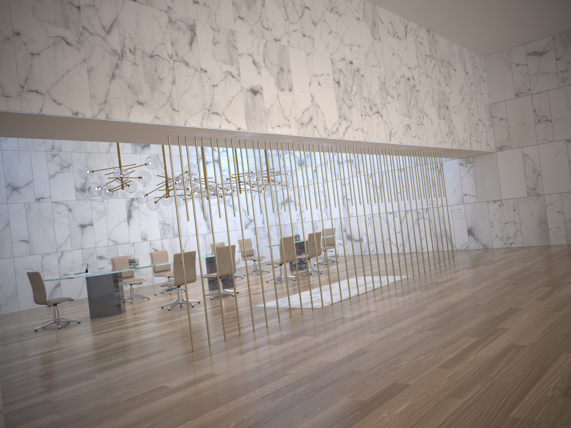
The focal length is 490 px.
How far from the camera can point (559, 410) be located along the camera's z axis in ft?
9.81

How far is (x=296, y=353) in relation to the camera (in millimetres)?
4989

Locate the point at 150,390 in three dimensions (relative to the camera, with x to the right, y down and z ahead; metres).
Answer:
(-1.17, 1.54, 4.31)

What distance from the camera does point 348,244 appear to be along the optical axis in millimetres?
16090

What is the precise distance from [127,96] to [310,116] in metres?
2.94

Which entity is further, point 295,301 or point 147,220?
point 147,220

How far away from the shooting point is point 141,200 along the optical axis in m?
10.5

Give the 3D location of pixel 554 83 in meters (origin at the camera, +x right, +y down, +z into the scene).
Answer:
(6.44, -3.12, 11.84)

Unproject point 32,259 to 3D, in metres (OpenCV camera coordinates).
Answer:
(-5.99, 1.07, 11.69)

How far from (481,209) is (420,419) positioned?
437 inches

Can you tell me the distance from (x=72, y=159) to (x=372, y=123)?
8147 millimetres

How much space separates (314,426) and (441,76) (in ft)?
30.4

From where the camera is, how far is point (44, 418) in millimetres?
3930

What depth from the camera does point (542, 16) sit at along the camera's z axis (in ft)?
34.2

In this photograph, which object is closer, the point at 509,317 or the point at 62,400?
the point at 62,400

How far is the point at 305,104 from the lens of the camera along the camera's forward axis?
7031mm

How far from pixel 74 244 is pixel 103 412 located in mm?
9458

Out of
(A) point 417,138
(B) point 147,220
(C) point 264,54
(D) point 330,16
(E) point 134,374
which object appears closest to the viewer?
(E) point 134,374

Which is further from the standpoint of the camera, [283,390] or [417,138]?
[417,138]

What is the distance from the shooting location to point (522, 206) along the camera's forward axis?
41.0 feet

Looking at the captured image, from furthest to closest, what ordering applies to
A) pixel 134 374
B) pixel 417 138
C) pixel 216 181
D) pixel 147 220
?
pixel 147 220 > pixel 417 138 > pixel 216 181 > pixel 134 374

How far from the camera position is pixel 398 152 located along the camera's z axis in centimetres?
950

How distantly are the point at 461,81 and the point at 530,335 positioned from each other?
8305mm
